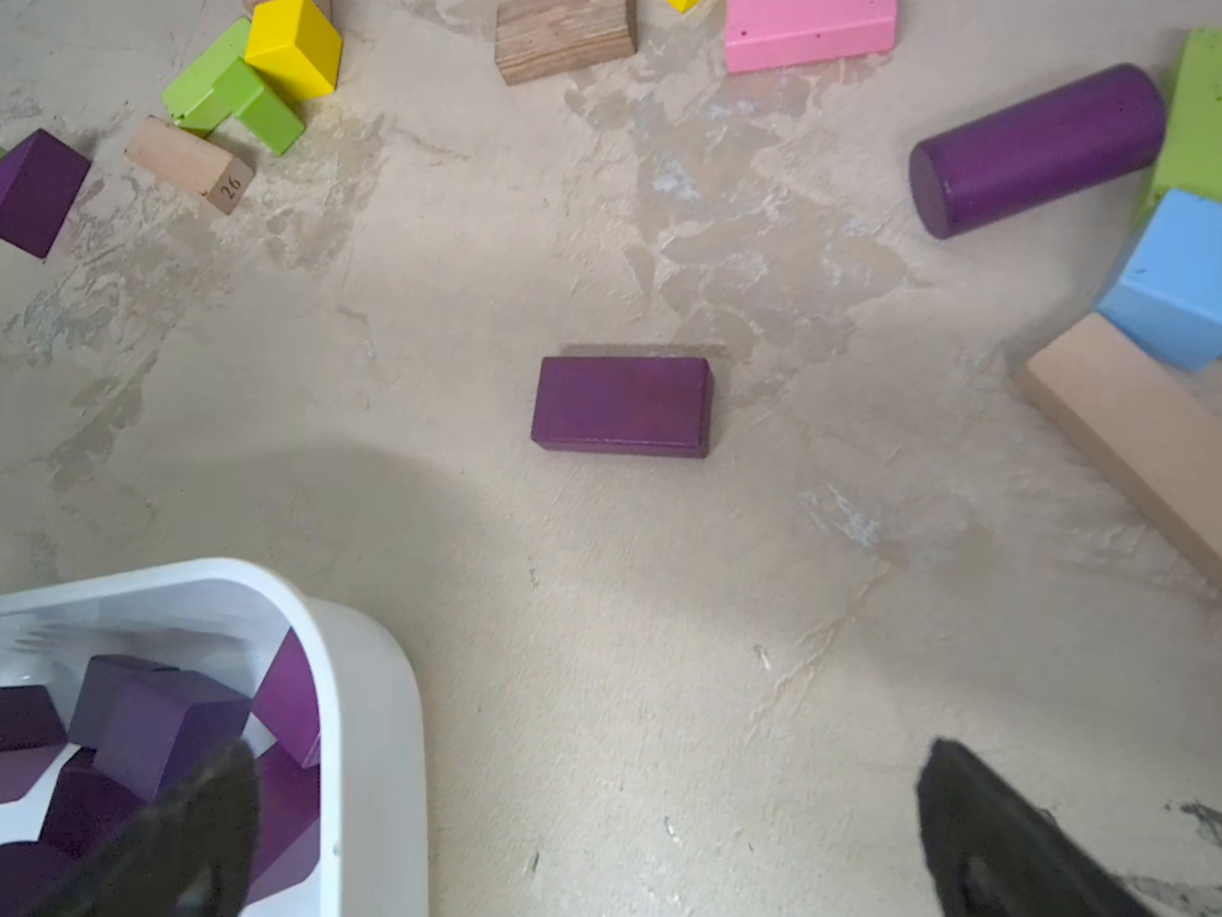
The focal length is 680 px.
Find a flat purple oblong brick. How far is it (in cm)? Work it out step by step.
Position in the image: (623, 405)
Edge pixels: (537, 400), (710, 408)
Apparent size = sqrt((710 - 537)**2 + (408 - 400)**2) = 173 px
True size ~ 6.0 cm
Distance from the camera = focal length * true size / apparent size = 680 * 6.0 / 173 = 23.6 cm
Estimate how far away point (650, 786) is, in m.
0.205
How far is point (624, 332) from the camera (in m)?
0.252
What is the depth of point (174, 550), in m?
0.285
